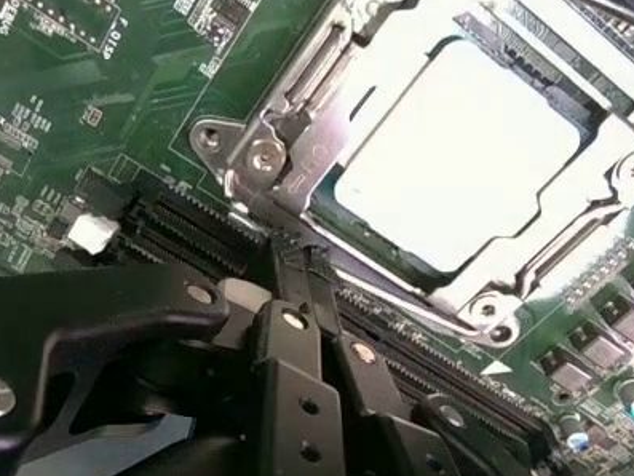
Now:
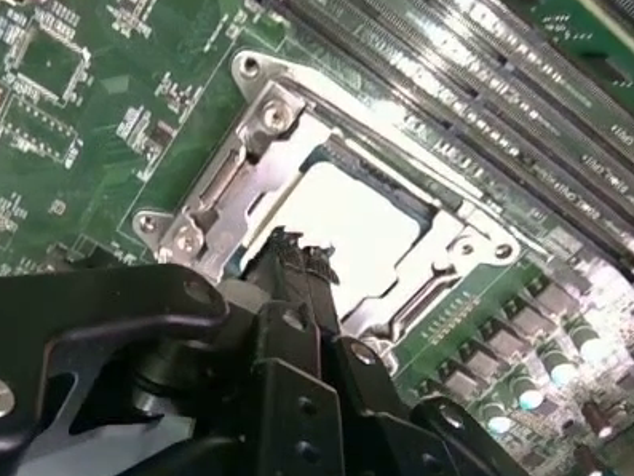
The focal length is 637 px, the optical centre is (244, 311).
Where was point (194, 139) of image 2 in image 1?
[279, 15]
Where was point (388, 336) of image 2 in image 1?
[515, 290]
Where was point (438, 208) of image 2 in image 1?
[607, 111]
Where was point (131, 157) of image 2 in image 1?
[193, 42]
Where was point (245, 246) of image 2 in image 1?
[342, 165]
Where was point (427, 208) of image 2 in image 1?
[589, 112]
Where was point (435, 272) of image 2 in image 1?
[588, 203]
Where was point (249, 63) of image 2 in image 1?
out of view
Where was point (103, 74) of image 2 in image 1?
out of view
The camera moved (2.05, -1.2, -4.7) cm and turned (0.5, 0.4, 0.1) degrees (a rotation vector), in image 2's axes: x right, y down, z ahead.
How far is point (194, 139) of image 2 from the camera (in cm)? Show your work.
Same point in image 1: (279, 15)
Lens distortion: small
With the camera's turn undone = (279, 15) rotated by (-0.5, -0.4, -0.1) degrees = (274, 22)
Disparity in y = 22 - 139 = -117 px
Pixels from centre = 22 - 311 = -289 px
Depth = (focal length · move down - pixels from centre · move ahead) / disparity = (637 · (-1.2) - (-289) · (-4.7)) / (-117) = (-764.4 - 1358.3) / (-117) = -2122.7 / (-117) = 18.1 cm
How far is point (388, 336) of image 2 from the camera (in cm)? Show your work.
Same point in image 1: (515, 290)
Lens distortion: small
With the camera's turn undone = (515, 290) rotated by (-0.5, -0.4, -0.1) degrees = (510, 295)
Disparity in x = 510 - 388 = 122 px
Pixels from centre = 510 - 244 = 266 px
Depth = (focal length · move right - pixels from centre · move ahead) / disparity = (637 · 2.05 - 266 · (-4.7)) / 122 = (1305.85 - (-1250.2)) / 122 = 2556.05 / 122 = 21.0 cm
